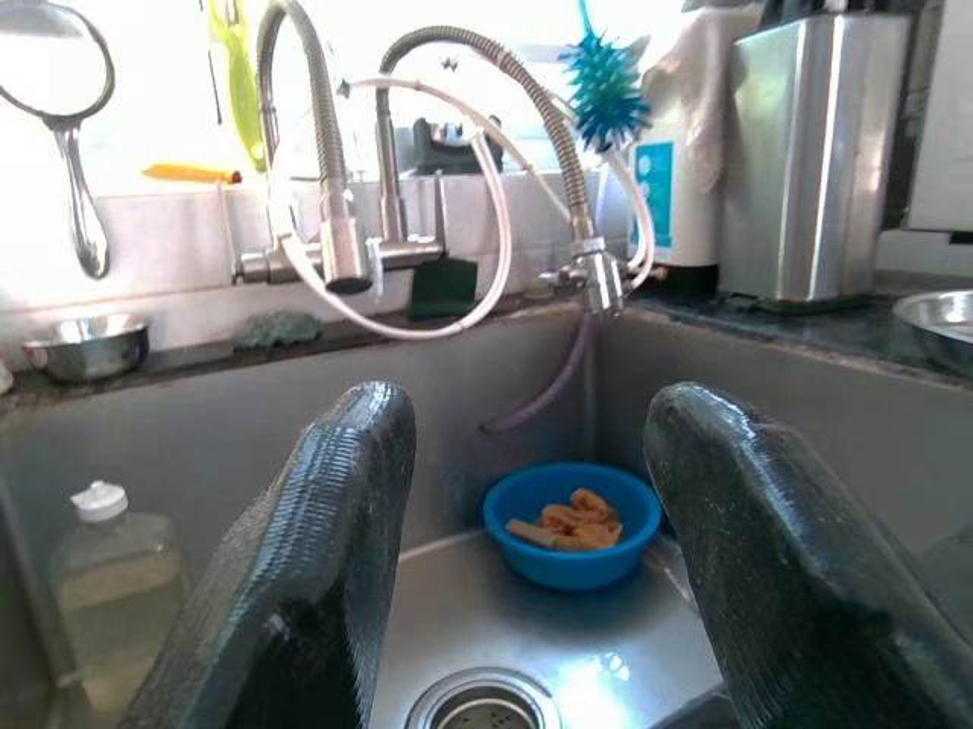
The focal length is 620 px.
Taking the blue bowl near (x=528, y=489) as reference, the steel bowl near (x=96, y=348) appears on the left side in the photo.
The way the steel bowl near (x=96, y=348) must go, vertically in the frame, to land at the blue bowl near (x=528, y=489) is down.
